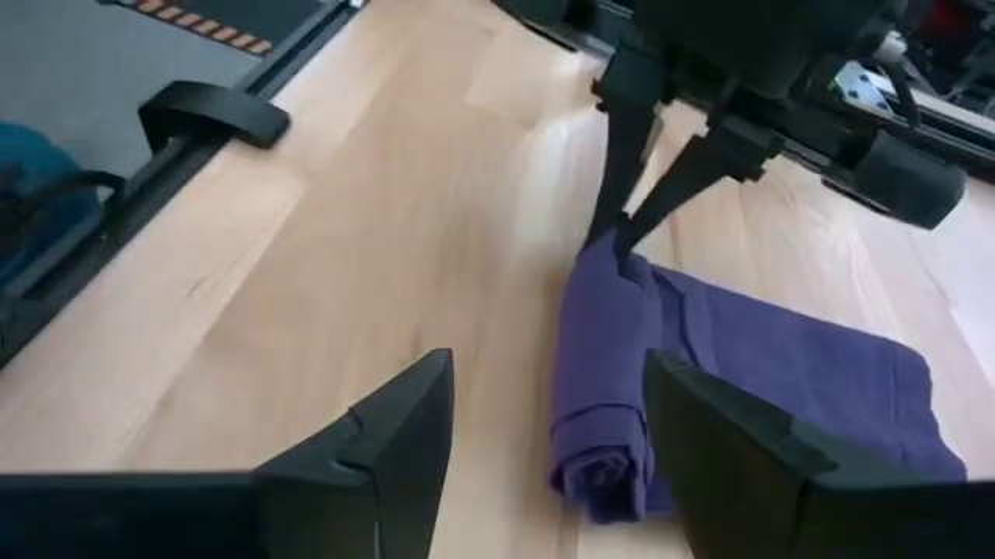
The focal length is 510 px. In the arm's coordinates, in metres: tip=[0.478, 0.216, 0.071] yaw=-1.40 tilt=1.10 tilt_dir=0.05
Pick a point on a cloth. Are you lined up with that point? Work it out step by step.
Cloth: pixel (834, 373)
Going straight down, the gripper lands at: (476, 490)
Offset right in the image ≈ 0.180 m
Offset up in the image ≈ 0.071 m
Image right, in the arm's axes = (cos(yaw), sin(yaw)) = (cos(-1.40), sin(-1.40)) = (0.170, -0.985)
Image up, in the arm's axes = (-sin(yaw), cos(yaw)) = (0.985, 0.170)
Move = offset right × image right + offset up × image up = 0.180 × (0.170, -0.985) + 0.071 × (0.985, 0.170) = (0.101, -0.165) m
New position = tip + move = (0.478, 0.216) + (0.101, -0.165) = (0.579, 0.051) m
Distance to move = √(0.101² + (-0.165)²) = 0.193 m
Lined up (within 0.02 m)? 0.193 ≥ 0.02, so no
